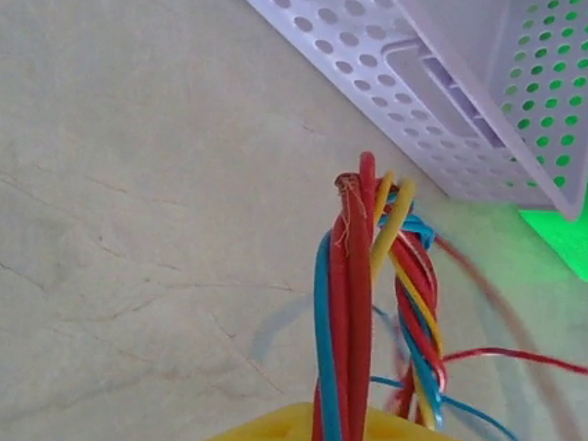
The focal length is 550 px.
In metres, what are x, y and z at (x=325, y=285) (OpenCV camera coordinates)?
(0.004, 0.009, 0.075)

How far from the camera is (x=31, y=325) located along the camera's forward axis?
0.187 metres

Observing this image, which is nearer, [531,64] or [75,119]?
[75,119]

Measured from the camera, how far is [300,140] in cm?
26.9

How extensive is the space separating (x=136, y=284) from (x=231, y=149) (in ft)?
0.233

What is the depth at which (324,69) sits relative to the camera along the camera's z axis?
268 millimetres

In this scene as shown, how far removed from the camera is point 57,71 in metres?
0.192

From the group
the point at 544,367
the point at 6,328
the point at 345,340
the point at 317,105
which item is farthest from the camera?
the point at 544,367

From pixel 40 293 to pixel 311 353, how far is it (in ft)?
0.448

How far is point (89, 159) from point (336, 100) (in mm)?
136

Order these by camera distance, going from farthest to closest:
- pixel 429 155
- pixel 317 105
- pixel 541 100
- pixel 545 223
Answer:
pixel 545 223 → pixel 541 100 → pixel 429 155 → pixel 317 105

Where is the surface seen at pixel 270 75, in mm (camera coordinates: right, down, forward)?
(-11, -68, 255)

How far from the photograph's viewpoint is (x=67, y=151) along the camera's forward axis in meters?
0.195

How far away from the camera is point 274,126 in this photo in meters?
0.258

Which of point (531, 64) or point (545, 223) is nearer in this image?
point (531, 64)

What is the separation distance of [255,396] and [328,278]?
193 millimetres

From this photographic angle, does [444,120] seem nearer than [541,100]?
Yes

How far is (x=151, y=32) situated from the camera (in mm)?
215

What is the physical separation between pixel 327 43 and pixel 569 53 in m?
0.205

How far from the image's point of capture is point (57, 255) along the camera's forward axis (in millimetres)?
193

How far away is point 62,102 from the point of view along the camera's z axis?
0.635 feet

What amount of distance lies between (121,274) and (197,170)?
0.173 feet

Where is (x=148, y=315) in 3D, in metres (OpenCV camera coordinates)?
(-0.057, 0.038, 0.216)
